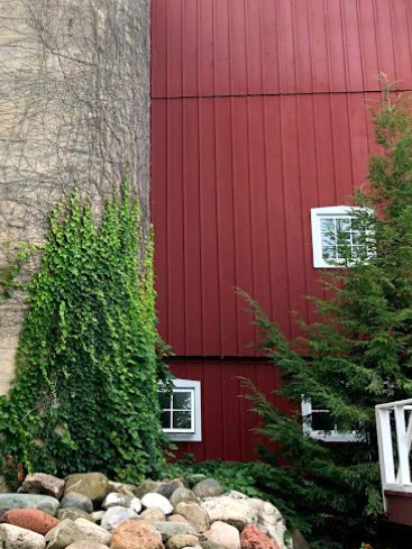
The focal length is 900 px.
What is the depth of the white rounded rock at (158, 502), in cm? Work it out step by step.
Edges: (141, 498), (173, 507)
Physical size ≈ 27.3 cm
Apparent size = √((173 − 141)² + (507 − 498)²) = 33 px
Depth = focal length × physical size / apparent size = 900 × 27.3 / 33 = 744.5 cm
